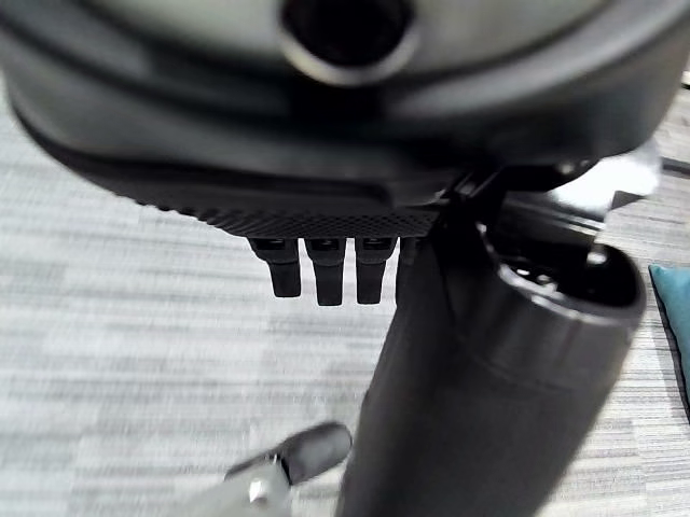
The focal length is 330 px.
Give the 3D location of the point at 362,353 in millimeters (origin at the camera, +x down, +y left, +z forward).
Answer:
(155, -4, 610)

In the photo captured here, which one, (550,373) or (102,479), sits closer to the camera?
(550,373)

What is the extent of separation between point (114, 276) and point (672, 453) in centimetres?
116.1

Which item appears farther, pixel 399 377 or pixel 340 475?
pixel 340 475

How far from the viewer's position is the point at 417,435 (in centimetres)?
7.3

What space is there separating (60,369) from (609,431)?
101.1cm

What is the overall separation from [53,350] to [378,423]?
66.6cm

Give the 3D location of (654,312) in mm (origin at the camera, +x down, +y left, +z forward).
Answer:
(98, -688, 762)

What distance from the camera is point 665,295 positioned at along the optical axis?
0.777 metres

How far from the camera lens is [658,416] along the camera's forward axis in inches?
27.56

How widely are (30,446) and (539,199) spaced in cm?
73.4

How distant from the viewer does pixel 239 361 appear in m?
0.566

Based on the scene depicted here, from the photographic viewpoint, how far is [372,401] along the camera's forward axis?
88mm

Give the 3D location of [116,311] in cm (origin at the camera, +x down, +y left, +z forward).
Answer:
(6.9, 41.0, 55.1)

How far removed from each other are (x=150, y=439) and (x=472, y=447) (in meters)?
0.614

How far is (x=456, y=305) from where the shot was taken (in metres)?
0.062

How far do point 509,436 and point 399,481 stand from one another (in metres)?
0.031

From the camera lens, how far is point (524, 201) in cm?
6.0

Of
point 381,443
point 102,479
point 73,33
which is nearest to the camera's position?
point 73,33

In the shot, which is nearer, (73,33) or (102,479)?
(73,33)

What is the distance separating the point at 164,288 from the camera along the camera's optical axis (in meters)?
0.575

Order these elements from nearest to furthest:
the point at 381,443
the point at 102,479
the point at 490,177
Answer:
the point at 490,177 < the point at 381,443 < the point at 102,479

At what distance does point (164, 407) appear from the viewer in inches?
20.81
